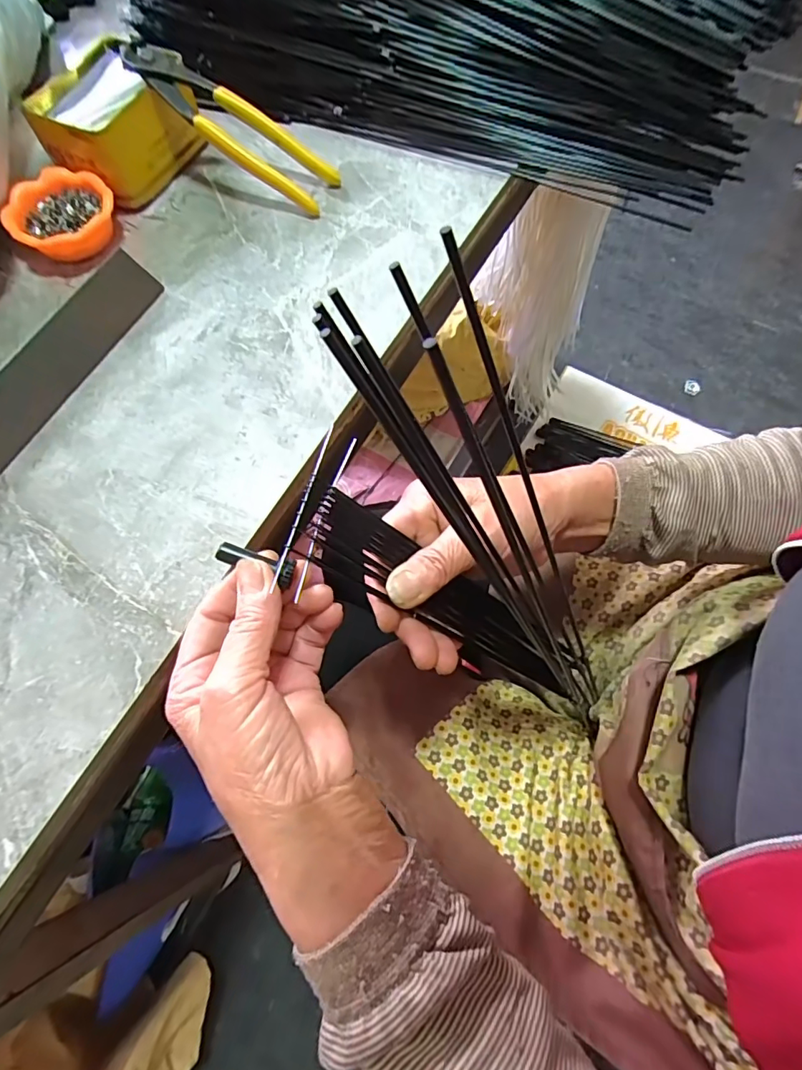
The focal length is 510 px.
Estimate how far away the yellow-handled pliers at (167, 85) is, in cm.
39.0
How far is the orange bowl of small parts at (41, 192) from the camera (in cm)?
38.8
